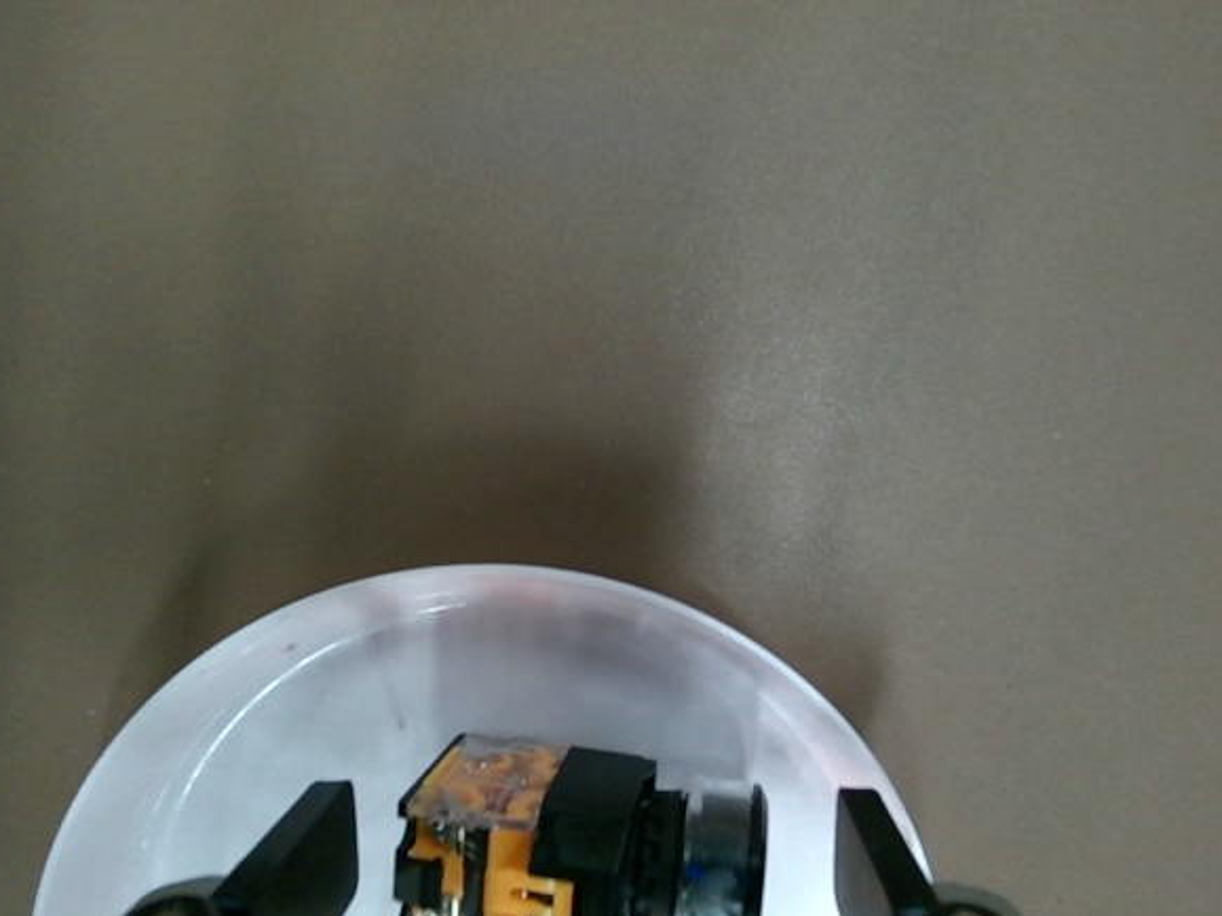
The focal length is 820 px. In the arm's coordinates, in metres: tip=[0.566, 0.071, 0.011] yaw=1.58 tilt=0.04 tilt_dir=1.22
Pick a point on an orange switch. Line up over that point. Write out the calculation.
Orange switch: pixel (579, 868)
Going straight down, the gripper lands at: (603, 807)
Offset right in the image ≈ -0.003 m
Offset up in the image ≈ -0.001 m
Image right, in the arm's axes = (cos(yaw), sin(yaw)) = (cos(1.58), sin(1.58)) = (-0.009, 1.000)
Image up, in the arm's axes = (-sin(yaw), cos(yaw)) = (-1.000, -0.009)
Move = offset right * image right + offset up * image up = -0.003 * (-0.009, 1.000) + (-0.001) * (-1.000, -0.009) = (0.001, -0.003) m
New position = tip + move = (0.566, 0.071) + (0.001, -0.003) = (0.567, 0.068) m
Length of the move = sqrt(0.001^2 + (-0.003)^2) = 0.003 m
Lined up already (within 0.02 m)? 0.003 < 0.02, so yes
